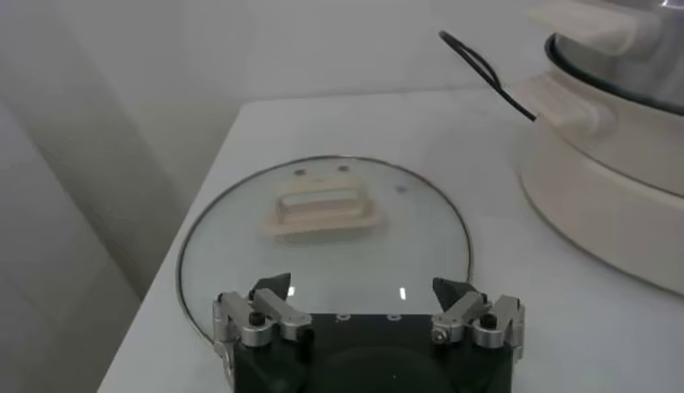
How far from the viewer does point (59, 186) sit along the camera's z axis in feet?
1.850

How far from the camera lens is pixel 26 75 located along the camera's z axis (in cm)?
58.5

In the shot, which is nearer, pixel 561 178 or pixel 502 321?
pixel 502 321

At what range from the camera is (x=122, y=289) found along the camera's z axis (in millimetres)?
710

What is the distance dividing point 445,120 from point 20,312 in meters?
0.667

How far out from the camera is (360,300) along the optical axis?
11.83 inches

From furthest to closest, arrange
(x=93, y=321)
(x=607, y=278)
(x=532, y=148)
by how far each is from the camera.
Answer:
1. (x=93, y=321)
2. (x=532, y=148)
3. (x=607, y=278)

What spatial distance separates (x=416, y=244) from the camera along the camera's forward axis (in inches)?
13.54

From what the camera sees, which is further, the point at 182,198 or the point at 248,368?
the point at 182,198

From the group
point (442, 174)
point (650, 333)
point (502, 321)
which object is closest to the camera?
point (502, 321)

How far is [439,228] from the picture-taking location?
1.173 ft

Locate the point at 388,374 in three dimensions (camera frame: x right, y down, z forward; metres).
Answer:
(0.015, 0.061, 0.121)

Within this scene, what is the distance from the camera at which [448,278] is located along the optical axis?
12.28 inches

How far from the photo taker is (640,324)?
27.5 cm

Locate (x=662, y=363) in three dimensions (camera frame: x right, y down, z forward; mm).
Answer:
(229, 119, 252)

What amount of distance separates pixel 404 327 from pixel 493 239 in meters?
0.232

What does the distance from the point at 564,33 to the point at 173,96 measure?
58.7cm

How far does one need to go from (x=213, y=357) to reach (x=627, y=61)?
371mm

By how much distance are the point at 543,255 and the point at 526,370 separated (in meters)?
0.119

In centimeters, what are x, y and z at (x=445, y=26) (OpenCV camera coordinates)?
(15.8, -26.8, 54.4)

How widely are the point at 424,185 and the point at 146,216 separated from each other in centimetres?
65.4

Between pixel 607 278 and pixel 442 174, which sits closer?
pixel 607 278

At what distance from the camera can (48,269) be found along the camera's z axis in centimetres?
53.5
